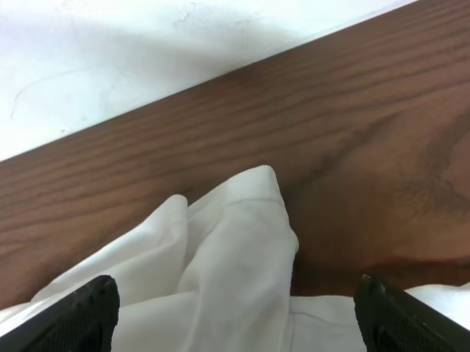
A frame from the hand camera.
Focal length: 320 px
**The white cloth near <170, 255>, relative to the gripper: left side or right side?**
Looks like left.

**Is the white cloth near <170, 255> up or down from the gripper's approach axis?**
The gripper should go down.

